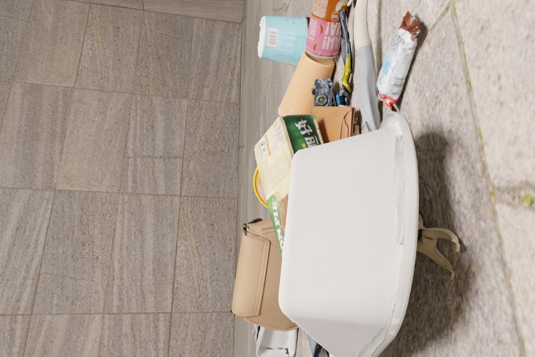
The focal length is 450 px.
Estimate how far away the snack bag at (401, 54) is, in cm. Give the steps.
Edge pixels: (413, 15), (384, 102)
Actual size ≈ 10.0 cm
Apparent size = √((413 − 384)² + (102 − 15)²) = 92 px
Distance from the camera = focal length × actual size / apparent size = 450 × 10.0 / 92 = 48.9 cm
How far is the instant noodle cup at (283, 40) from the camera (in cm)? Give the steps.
Edge pixels: (258, 40), (306, 40)
Actual size ≈ 9.4 cm
Apparent size = 306 − 258 = 48 px
Distance from the camera = focal length × actual size / apparent size = 450 × 9.4 / 48 = 88.1 cm
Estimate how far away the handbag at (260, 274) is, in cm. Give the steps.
Edge pixels: (255, 218), (281, 331)
Actual size ≈ 20.5 cm
Apparent size = √((281 − 255)² + (331 − 218)²) = 116 px
Distance from the camera = focal length × actual size / apparent size = 450 × 20.5 / 116 = 79.5 cm
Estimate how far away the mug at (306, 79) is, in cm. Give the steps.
Edge pixels: (307, 53), (280, 115)
Actual size ≈ 12.2 cm
Apparent size = √((307 − 280)² + (115 − 53)²) = 68 px
Distance from the camera = focal length × actual size / apparent size = 450 × 12.2 / 68 = 80.7 cm
